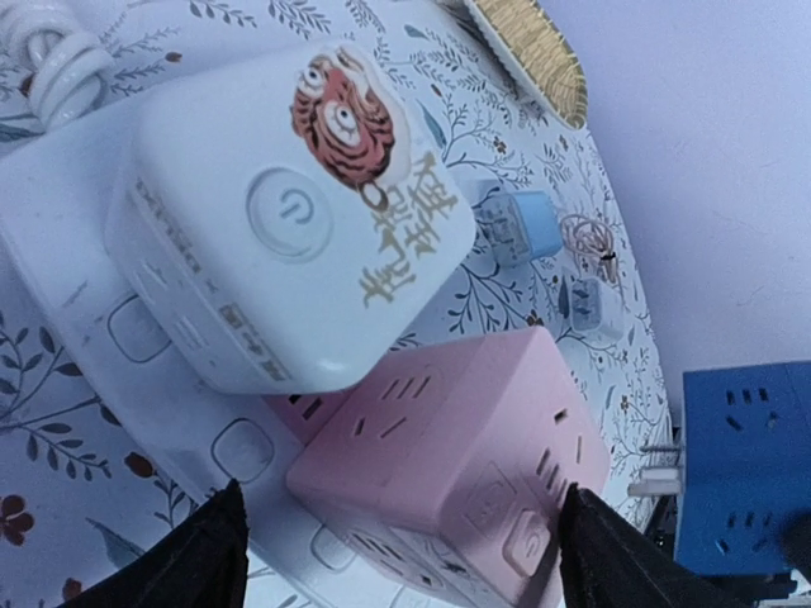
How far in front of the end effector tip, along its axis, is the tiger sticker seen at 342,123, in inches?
I'd say 0.6 in.
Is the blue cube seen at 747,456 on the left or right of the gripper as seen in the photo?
I'm going with right.
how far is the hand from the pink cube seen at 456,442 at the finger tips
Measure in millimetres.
That's about 27 mm.
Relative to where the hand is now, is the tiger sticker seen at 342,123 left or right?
Left!
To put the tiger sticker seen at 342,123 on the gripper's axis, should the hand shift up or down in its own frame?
Move up.
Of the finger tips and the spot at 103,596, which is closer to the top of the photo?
The finger tips are closer to the top edge than the spot at 103,596.
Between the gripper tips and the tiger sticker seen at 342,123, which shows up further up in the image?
In the image, the tiger sticker seen at 342,123 appears further up.
